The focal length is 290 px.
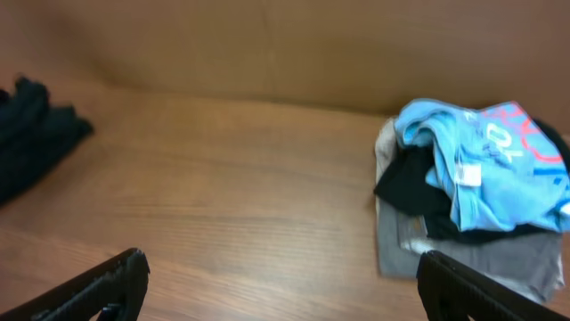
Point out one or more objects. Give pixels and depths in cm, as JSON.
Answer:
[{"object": "brown wall", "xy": [268, 45], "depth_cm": 51.3}, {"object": "grey garment", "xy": [463, 250], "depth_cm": 44.4}, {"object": "light blue T-shirt", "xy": [485, 152], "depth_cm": 38.7}, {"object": "black garment", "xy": [419, 192], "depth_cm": 42.5}]

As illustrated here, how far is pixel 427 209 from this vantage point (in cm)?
41.9

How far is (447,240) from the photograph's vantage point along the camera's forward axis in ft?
1.446

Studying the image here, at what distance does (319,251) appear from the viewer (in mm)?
513

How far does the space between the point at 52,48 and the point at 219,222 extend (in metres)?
0.542

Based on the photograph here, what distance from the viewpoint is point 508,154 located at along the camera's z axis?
0.387 metres

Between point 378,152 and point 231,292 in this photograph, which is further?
point 378,152

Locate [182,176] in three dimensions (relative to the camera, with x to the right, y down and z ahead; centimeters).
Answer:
(-20.6, 3.5, 59.3)

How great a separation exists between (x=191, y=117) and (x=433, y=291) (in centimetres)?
63.7

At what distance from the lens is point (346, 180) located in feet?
1.863

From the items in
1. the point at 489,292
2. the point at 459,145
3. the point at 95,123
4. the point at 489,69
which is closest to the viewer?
the point at 489,292

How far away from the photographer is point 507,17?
1.276 feet

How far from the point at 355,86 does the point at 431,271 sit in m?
0.528

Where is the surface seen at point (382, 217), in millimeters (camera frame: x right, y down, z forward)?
(171, 99, 493)

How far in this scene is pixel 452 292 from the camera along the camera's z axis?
0.077 meters

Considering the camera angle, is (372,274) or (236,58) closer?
(372,274)

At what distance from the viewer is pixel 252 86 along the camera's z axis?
632mm

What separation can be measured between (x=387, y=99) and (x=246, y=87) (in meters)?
0.302
